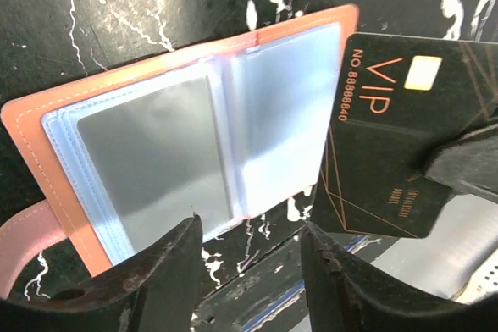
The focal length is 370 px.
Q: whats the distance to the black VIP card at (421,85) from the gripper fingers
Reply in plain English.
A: Measured from the fingertips, the black VIP card is 8.1 cm away.
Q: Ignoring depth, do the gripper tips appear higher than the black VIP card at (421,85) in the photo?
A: No.
